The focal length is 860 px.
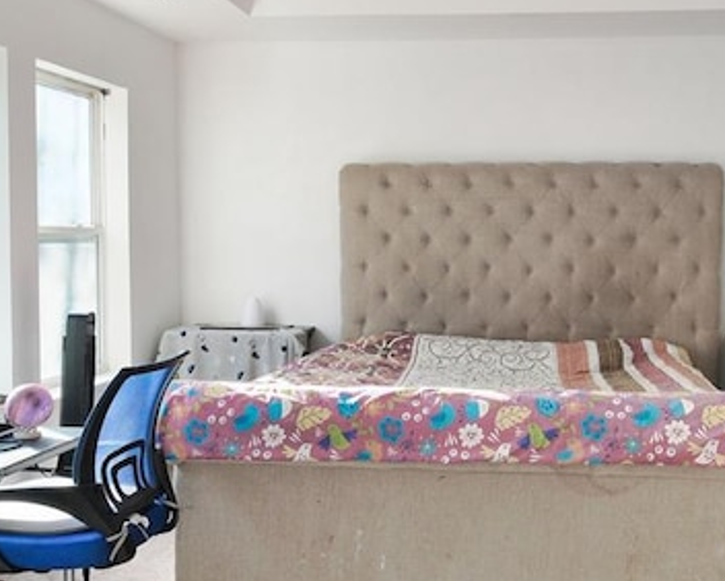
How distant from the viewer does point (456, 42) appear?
189 inches

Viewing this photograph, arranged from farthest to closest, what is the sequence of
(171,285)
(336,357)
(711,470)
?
(171,285) → (336,357) → (711,470)

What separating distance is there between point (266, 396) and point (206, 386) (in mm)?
197

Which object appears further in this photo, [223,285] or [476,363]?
[223,285]

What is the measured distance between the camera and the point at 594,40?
4.64 metres

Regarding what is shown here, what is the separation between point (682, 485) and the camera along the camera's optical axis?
2414 mm

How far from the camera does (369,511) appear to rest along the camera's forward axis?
8.58 ft

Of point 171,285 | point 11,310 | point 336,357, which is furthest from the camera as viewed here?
point 171,285

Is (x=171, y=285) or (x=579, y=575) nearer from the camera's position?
(x=579, y=575)

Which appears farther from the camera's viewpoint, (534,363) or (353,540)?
(534,363)

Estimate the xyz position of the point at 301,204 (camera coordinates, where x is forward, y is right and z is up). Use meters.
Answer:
(5.01, -0.34, 0.49)

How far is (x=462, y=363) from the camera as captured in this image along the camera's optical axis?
4.25m

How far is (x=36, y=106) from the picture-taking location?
3813 millimetres

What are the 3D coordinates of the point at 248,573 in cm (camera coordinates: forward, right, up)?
(272, -35, -88)

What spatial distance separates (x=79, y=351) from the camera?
3.39 metres

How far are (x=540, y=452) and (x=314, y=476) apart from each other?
69cm

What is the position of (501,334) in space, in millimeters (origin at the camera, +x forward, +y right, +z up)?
(4658, 760, -242)

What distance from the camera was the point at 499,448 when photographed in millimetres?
2442

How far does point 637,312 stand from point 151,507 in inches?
115

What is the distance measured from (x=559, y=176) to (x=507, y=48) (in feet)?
2.59

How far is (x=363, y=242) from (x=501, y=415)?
2.43 m

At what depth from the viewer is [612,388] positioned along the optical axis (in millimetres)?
3765

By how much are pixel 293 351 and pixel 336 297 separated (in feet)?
1.49
